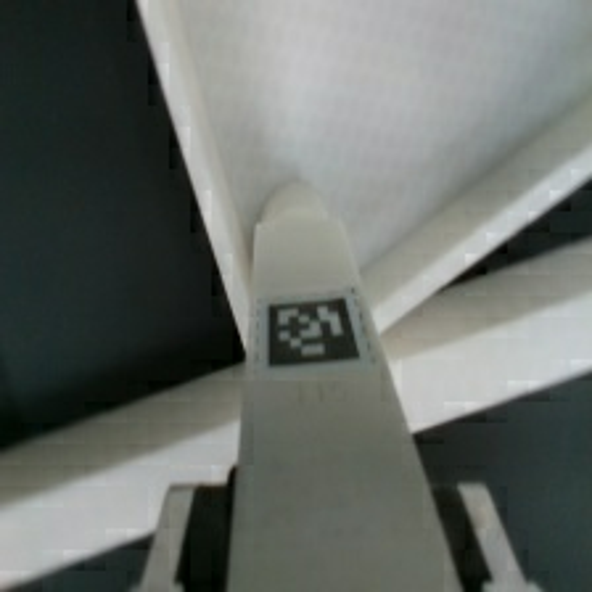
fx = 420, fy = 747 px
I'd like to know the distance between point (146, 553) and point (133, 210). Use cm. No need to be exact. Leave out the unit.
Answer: 10
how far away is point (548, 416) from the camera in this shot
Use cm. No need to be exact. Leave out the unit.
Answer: 21
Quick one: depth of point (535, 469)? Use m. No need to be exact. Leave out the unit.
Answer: 0.22
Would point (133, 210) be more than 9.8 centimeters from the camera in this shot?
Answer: Yes
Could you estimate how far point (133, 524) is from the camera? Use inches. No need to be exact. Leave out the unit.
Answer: 7
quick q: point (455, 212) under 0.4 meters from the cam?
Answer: Yes
